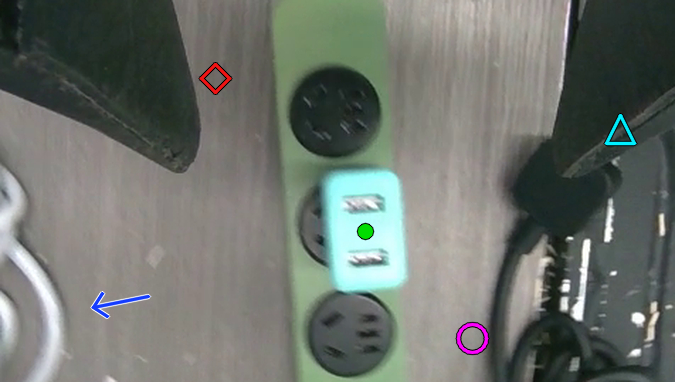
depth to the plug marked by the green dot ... 0.20 m.
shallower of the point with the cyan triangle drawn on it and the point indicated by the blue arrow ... The point with the cyan triangle drawn on it.
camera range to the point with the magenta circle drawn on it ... 0.28 m.
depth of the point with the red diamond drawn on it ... 0.28 m.
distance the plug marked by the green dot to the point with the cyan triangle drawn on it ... 0.10 m.
